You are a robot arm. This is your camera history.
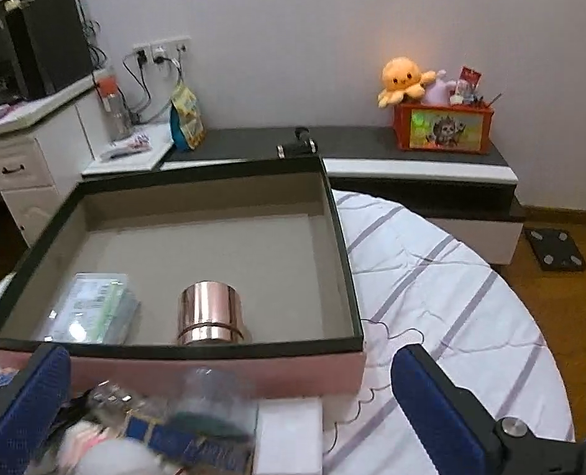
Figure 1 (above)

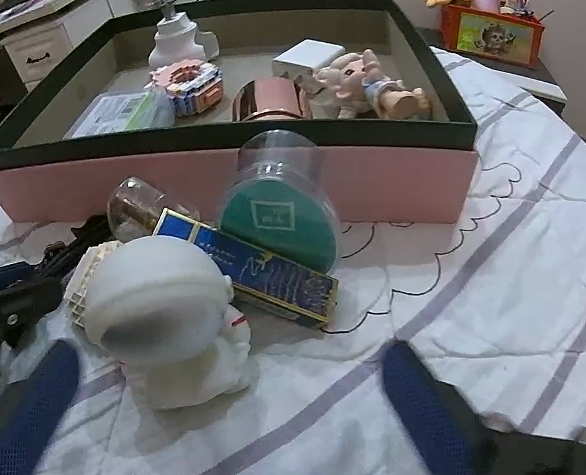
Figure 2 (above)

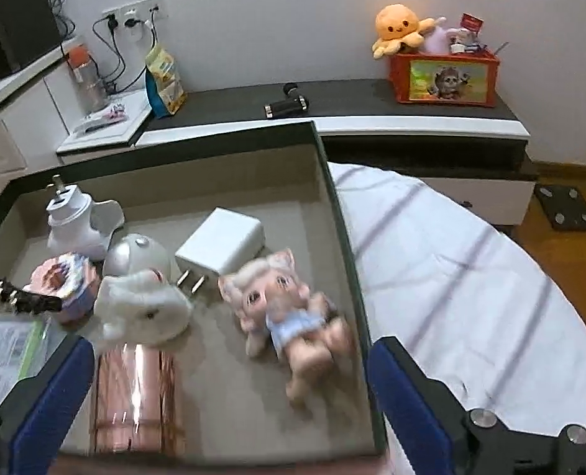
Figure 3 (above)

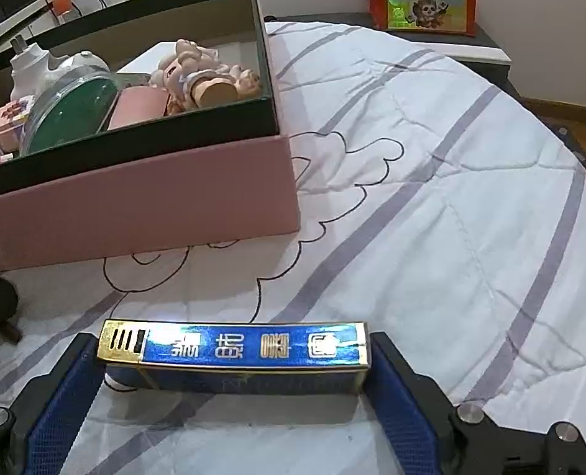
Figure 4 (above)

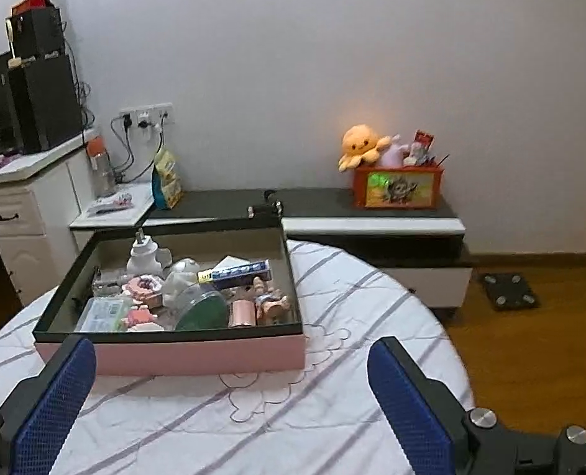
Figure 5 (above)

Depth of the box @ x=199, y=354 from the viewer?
345 millimetres
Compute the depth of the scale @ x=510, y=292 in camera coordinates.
1543 millimetres
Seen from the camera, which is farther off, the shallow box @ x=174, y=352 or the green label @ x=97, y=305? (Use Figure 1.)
the green label
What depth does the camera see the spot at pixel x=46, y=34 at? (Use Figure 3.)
1002 millimetres
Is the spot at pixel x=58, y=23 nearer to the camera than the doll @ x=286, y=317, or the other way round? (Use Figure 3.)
the doll @ x=286, y=317
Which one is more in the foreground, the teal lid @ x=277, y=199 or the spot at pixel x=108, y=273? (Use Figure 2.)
the spot at pixel x=108, y=273
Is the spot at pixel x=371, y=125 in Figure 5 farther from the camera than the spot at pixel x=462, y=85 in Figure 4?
yes
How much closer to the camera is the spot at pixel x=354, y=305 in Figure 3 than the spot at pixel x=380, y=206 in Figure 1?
236 millimetres
